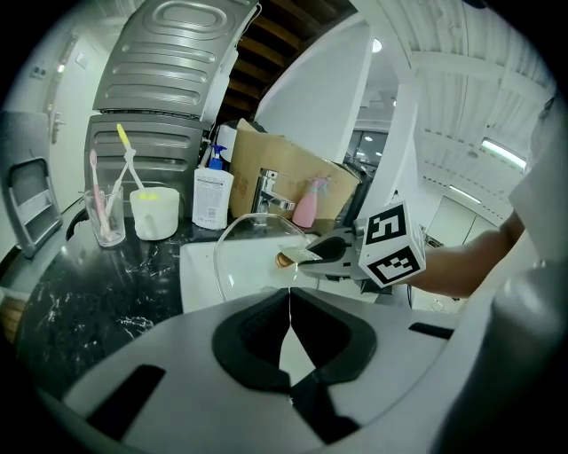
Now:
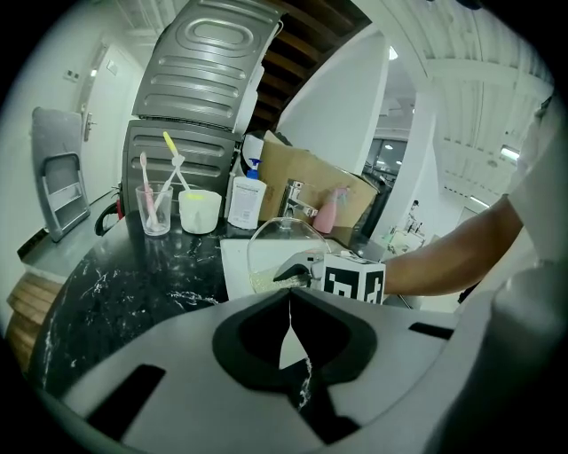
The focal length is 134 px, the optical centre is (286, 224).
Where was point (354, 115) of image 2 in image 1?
[334, 104]
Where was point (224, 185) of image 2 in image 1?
[193, 180]
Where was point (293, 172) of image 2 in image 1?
[267, 161]
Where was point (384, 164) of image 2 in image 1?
[364, 155]
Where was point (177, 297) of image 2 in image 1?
[127, 324]
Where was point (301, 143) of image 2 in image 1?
[279, 133]
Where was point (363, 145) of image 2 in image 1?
[343, 136]
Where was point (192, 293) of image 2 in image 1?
[143, 318]
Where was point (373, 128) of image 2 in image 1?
[353, 119]
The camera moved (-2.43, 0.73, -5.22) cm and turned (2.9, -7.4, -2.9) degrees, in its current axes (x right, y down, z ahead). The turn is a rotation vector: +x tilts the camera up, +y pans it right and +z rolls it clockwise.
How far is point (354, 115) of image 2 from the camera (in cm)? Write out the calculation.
Same point in image 1: (334, 104)
Lens distortion: too large to triangulate
Estimated depth ≈ 84.7 cm
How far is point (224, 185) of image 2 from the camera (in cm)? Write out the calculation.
Same point in image 1: (193, 180)
Lens distortion: too large to triangulate
Estimated depth ≈ 60.3 cm
